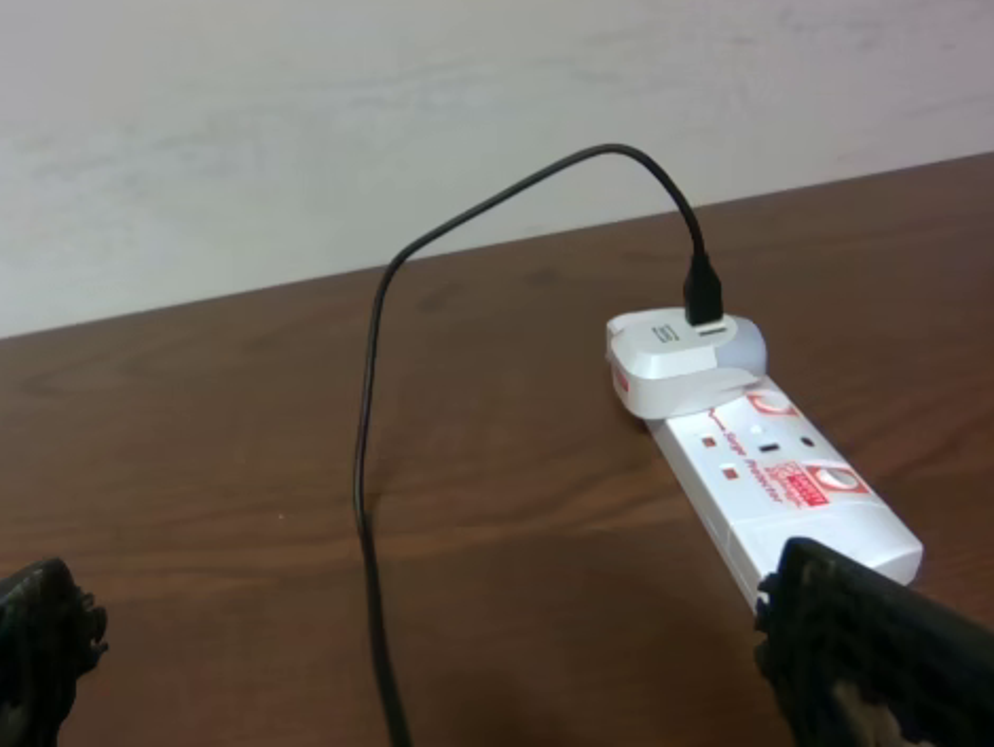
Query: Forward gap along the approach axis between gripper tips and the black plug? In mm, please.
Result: 242
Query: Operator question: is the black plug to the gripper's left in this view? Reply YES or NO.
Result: NO.
